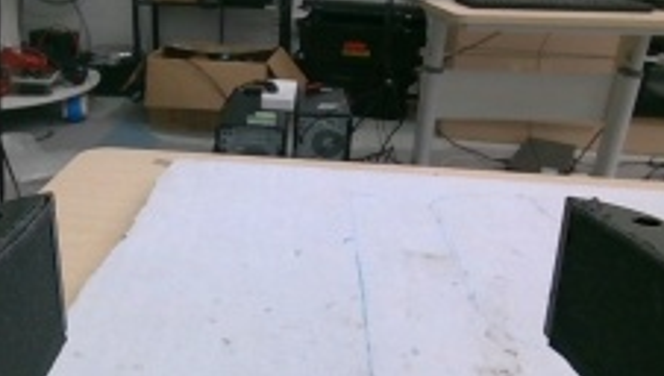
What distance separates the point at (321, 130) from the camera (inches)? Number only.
70.0
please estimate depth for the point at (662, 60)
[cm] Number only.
267.0
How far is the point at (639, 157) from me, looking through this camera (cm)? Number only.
279.4
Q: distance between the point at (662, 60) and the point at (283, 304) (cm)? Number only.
274.6
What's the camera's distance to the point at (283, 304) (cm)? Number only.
30.8
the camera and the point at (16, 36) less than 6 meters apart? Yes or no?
Yes
